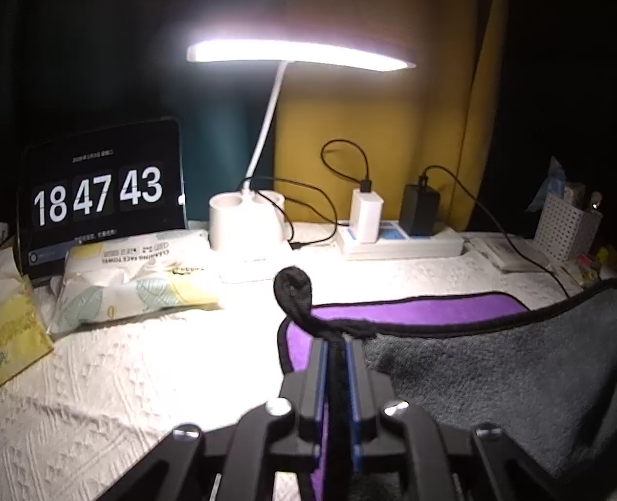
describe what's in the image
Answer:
A gripper holds the edge of a grey and purple cloth over a white-covered table with a lit lamp, a tablet showing a clock, a pack of face towels and a power strip with chargers.
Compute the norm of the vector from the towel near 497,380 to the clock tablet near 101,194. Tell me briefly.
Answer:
About 16.8 in.
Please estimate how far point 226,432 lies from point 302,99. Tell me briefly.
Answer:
Approximately 14.8 in.
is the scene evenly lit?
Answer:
no, bright near the lamp, dark background
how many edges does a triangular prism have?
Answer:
nine
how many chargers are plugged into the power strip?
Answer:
two
